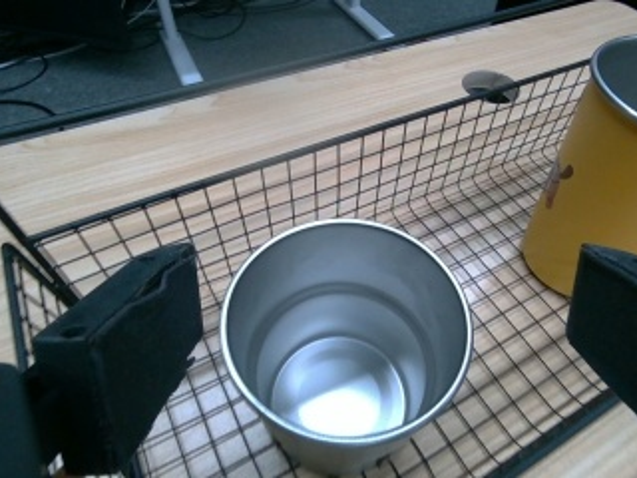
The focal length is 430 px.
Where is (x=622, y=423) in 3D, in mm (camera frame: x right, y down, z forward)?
(143, 87, 193)

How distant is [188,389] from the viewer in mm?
204

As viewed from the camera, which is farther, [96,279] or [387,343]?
[96,279]

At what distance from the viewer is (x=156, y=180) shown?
290 millimetres

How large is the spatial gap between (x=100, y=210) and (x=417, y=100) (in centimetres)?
24.6

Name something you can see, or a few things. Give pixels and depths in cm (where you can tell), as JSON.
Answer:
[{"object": "steel cup", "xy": [347, 345], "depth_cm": 21.5}, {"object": "wire basket", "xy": [100, 234]}]

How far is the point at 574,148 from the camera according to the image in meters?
0.185

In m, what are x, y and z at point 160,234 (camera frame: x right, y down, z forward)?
(-0.094, -0.003, 0.263)

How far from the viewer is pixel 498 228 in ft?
0.864

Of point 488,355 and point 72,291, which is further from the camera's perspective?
point 488,355

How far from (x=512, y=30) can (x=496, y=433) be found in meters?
0.394

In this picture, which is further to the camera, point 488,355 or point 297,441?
point 488,355

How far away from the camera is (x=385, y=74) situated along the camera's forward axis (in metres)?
0.370

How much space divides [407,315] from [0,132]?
0.156 metres

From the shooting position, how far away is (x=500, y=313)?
22.6 cm

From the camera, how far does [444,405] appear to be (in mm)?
118

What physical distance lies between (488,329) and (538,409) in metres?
0.043

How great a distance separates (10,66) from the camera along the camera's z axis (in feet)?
4.916
